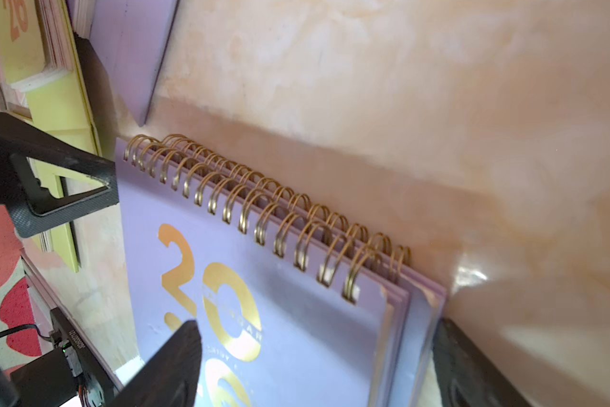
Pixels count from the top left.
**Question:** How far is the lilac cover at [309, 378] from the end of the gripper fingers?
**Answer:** 14 millimetres

